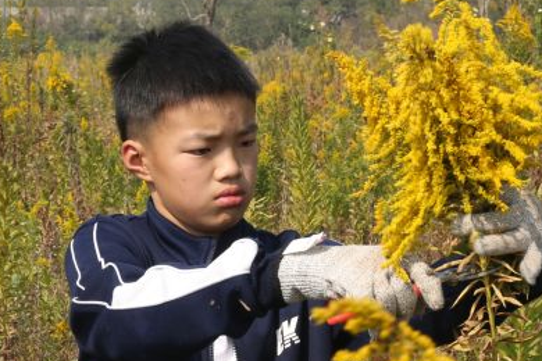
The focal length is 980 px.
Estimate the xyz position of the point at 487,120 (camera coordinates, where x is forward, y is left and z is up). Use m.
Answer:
(1.37, -0.30, 0.08)

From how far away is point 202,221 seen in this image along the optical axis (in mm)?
1953

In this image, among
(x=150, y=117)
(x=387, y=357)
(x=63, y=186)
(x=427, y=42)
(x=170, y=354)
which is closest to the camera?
(x=387, y=357)

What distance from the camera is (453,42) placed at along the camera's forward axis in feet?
4.59

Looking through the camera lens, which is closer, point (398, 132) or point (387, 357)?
point (387, 357)

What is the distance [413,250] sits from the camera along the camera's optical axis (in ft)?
5.09

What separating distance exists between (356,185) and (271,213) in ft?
2.17

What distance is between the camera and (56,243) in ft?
13.3

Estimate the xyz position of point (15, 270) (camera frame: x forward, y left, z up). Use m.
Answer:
(3.32, 0.88, -0.31)

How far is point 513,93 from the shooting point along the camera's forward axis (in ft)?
4.76

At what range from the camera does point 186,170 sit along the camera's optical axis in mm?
1926

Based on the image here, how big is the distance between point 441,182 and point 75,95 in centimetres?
463

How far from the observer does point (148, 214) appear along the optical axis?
2075 millimetres

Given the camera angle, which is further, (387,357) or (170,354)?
(170,354)

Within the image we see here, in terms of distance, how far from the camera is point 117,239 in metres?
1.98

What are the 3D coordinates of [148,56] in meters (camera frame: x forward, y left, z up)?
(2.17, 0.27, 0.28)

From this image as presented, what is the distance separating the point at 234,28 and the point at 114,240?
22589mm

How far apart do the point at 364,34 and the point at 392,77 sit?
45.6 feet

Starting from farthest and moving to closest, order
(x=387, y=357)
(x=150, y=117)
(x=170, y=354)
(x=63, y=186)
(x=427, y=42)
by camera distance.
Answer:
(x=63, y=186)
(x=150, y=117)
(x=170, y=354)
(x=427, y=42)
(x=387, y=357)

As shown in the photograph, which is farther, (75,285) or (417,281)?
(75,285)

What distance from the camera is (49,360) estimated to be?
3.12 m

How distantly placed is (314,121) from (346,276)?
14.7ft

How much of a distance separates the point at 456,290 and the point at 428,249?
12 centimetres
